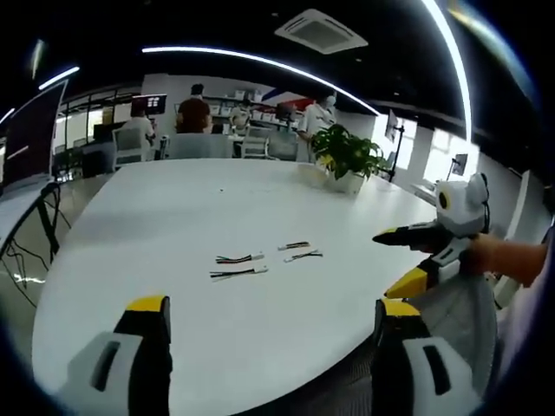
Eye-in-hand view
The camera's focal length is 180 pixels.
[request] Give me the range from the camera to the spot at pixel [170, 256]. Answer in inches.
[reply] 11.6 in
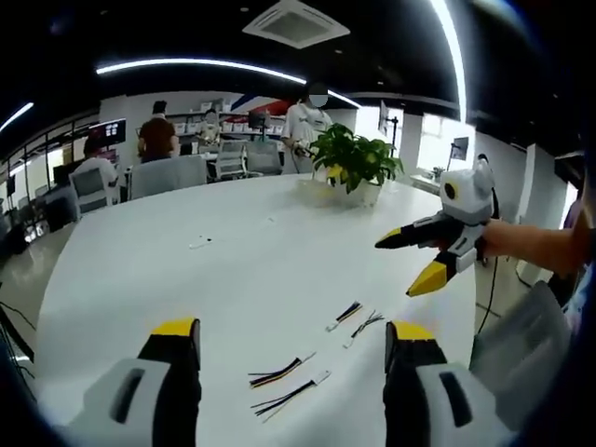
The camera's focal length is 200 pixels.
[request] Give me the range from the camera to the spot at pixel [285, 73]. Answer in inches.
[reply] 146.1 in
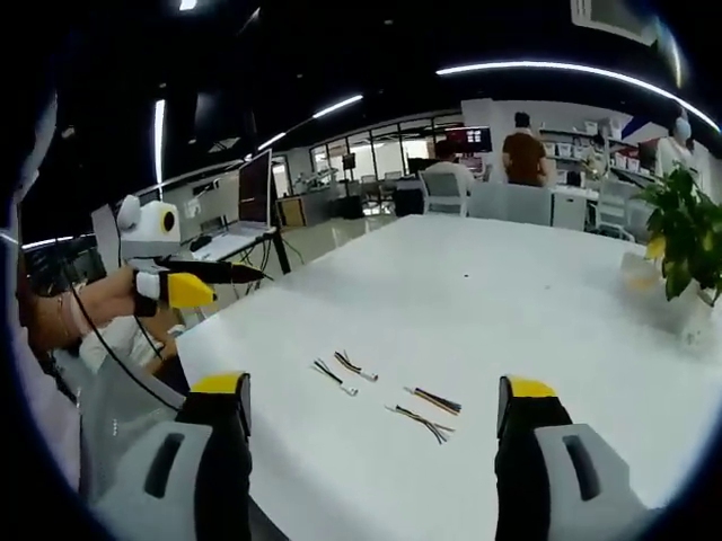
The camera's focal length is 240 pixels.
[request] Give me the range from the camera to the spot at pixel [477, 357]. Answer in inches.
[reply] 12.2 in
